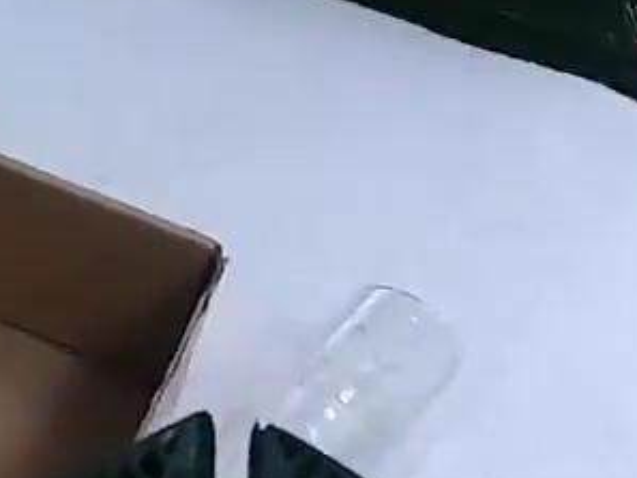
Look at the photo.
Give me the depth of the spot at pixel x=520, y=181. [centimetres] 37.2 cm
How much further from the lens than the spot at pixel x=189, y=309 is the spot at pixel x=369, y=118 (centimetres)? 15.5 cm
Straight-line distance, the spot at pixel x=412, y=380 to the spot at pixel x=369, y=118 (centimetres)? 13.5 cm
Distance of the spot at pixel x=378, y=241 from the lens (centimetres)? 32.3 cm
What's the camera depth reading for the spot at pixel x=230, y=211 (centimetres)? 31.7 cm
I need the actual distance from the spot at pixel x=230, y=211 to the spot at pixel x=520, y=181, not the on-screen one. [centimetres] 11.9 cm
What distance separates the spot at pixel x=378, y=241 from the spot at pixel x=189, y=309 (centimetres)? 11.1 cm
